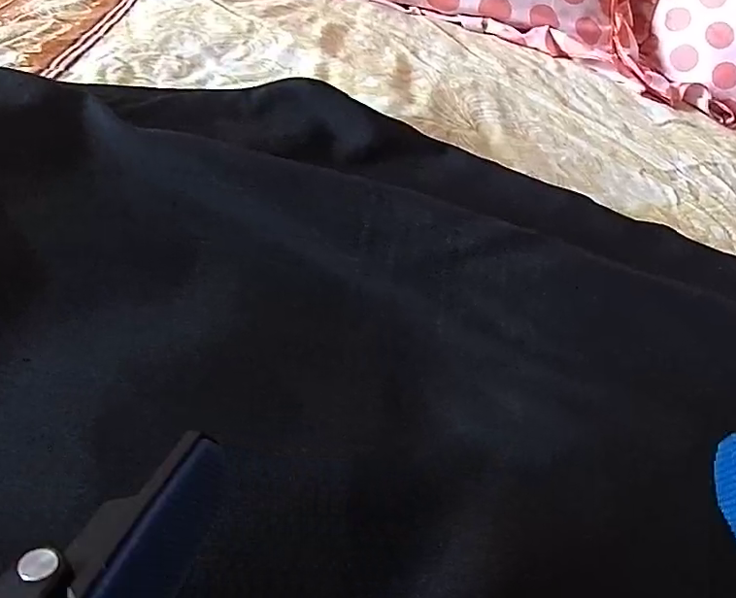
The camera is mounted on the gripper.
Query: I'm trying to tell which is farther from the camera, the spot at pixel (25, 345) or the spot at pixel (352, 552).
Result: spot at pixel (25, 345)
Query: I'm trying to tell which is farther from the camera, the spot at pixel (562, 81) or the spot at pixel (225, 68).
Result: spot at pixel (562, 81)
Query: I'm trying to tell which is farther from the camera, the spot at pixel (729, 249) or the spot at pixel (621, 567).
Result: spot at pixel (729, 249)
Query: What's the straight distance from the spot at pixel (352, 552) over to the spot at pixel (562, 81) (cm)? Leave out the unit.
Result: 39.2
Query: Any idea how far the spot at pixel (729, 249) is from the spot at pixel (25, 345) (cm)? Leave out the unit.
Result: 33.2
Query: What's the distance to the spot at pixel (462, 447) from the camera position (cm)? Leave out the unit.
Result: 15.6
